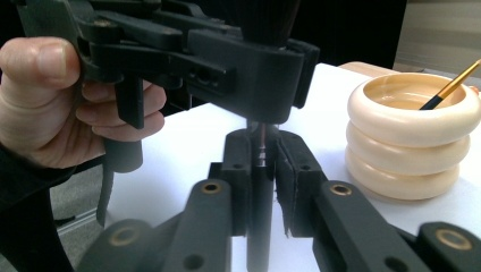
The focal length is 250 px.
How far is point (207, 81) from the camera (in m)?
0.071
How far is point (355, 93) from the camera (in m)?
0.240
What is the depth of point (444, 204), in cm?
22.9
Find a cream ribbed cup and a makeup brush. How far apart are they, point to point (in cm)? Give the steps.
Cream ribbed cup: at (407, 147), depth ≈ 20.8 cm
Makeup brush: at (452, 86), depth ≈ 21.3 cm
Difference across the image ≈ 6.8 cm
Depth difference = 21.3 - 20.8 = 0.5 cm
Distance = √(difference across the image² + depth difference²) = √(6.8² + 0.5²) = 6.8 cm
